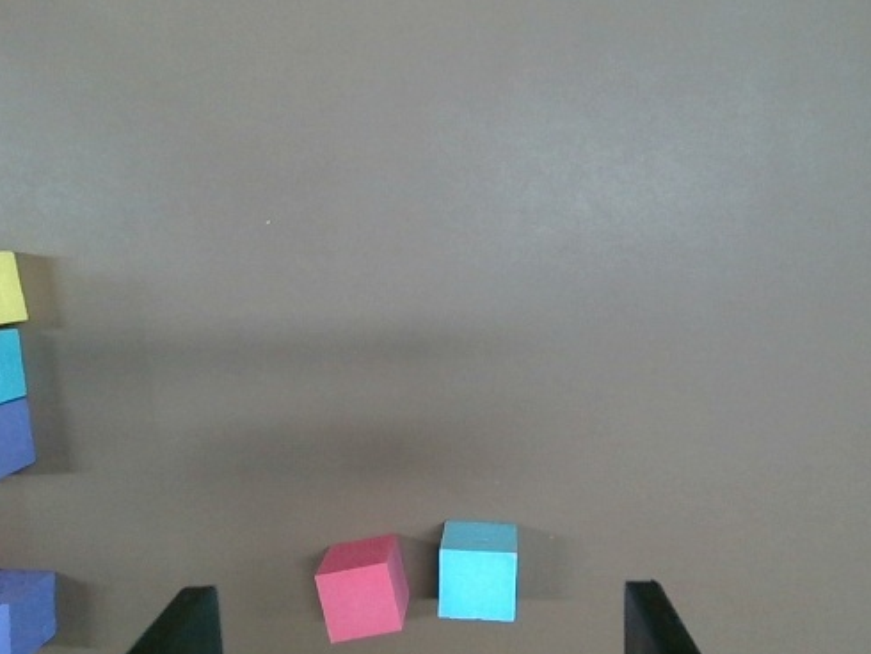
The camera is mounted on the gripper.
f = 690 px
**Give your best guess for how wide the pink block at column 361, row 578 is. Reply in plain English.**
It's about 7.0 cm across.

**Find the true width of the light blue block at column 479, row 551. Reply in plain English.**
Around 6.0 cm, I'd say.

